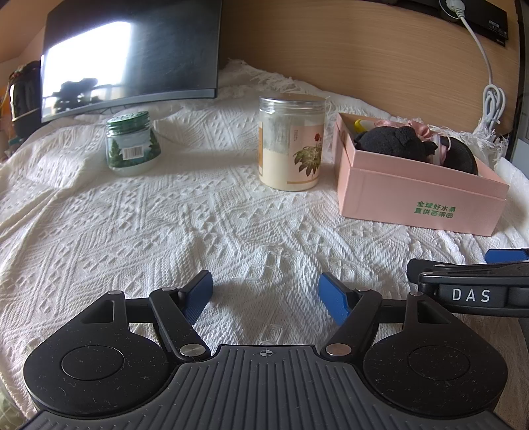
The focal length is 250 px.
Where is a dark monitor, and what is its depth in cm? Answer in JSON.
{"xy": [132, 52], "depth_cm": 35.7}
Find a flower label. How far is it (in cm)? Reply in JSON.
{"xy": [291, 142], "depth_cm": 24.1}
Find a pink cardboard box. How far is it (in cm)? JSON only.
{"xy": [419, 198], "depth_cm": 20.0}
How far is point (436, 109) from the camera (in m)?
0.354
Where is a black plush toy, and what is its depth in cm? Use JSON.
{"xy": [390, 141], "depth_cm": 19.4}
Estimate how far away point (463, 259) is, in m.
0.172
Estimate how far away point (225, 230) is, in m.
0.211
